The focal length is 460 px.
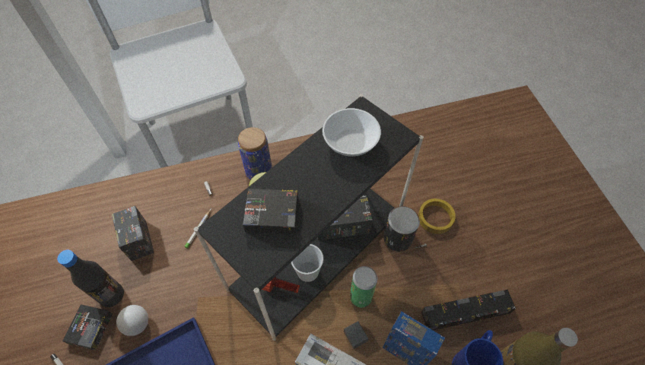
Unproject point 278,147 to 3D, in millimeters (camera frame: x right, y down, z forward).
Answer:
(-126, -100, 1334)

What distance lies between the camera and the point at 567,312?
42.54 inches

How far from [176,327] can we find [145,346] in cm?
7.5

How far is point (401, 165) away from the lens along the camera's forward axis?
1.301 metres

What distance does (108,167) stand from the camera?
2.065 metres

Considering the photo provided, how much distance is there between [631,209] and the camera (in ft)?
6.395

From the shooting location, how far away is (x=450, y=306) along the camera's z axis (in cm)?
104.8

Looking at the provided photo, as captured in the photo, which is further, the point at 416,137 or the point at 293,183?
the point at 416,137

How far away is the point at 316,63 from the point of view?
2.409 m

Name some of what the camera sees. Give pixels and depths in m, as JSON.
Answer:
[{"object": "bottle", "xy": [539, 348], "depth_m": 0.817}, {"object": "can", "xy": [363, 286], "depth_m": 0.976}, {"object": "block", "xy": [355, 334], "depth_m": 1.029}, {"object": "ball", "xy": [132, 320], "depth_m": 1.010}]

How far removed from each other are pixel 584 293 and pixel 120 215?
113.3cm

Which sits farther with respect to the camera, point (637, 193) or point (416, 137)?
point (637, 193)

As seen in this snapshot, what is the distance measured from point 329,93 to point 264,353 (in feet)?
4.976

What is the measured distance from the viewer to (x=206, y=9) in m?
1.832

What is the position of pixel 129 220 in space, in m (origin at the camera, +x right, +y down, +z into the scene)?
(-0.465, 0.091, 1.116)

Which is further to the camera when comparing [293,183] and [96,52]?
[96,52]

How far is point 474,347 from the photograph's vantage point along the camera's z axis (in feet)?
3.259

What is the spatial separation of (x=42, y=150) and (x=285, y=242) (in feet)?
5.893
